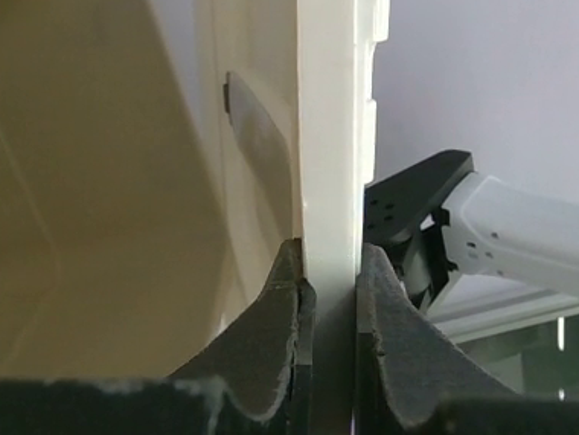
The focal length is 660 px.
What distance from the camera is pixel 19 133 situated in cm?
37.4

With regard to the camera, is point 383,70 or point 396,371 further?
point 383,70

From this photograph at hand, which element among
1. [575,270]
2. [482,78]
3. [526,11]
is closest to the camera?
[575,270]

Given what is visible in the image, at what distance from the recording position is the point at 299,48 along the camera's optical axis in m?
0.103

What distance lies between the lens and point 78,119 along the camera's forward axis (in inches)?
14.52

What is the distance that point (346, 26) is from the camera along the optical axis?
102 mm

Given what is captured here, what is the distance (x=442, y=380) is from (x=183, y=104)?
0.308m

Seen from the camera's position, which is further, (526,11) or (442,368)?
(526,11)

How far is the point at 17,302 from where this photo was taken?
394 millimetres

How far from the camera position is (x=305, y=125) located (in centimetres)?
10.8

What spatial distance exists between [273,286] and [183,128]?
0.877 ft

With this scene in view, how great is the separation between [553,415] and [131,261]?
0.369 meters

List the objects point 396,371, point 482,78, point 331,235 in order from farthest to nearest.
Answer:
point 482,78 > point 331,235 > point 396,371

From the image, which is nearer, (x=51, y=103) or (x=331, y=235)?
(x=331, y=235)

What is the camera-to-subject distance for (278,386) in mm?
74

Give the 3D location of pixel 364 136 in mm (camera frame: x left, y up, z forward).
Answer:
(-13, 14, 115)

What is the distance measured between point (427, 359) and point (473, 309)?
1.906ft

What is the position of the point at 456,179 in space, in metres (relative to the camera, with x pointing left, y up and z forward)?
(-0.123, 0.028, 0.476)

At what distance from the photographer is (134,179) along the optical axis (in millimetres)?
382

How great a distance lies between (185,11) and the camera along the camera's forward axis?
0.438 metres

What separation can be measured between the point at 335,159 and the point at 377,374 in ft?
0.136

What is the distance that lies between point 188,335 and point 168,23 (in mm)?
223

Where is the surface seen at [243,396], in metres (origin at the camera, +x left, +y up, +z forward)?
(0.005, -0.019, 0.071)
